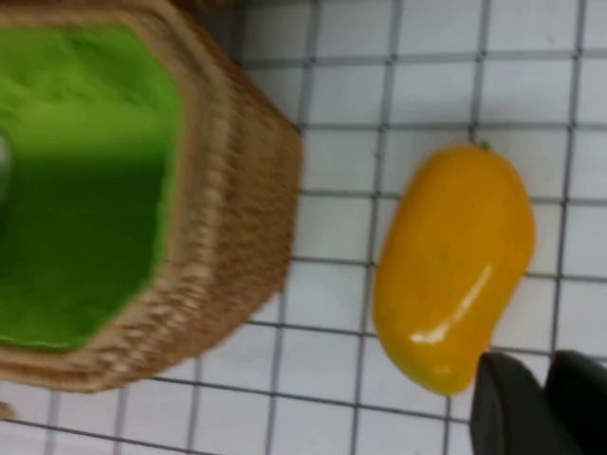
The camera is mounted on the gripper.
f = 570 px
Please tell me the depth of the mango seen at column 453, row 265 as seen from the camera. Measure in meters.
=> Roughly 0.275 m from the viewpoint.
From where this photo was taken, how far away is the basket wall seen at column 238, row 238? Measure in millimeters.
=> Somewhere near 264 mm.
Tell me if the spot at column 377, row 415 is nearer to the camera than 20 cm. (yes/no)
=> No.
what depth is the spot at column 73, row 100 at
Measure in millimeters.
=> 359 mm, roughly.
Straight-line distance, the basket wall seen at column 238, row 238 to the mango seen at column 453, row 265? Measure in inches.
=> 4.1 in
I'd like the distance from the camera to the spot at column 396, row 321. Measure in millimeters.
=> Roughly 289 mm from the viewpoint.
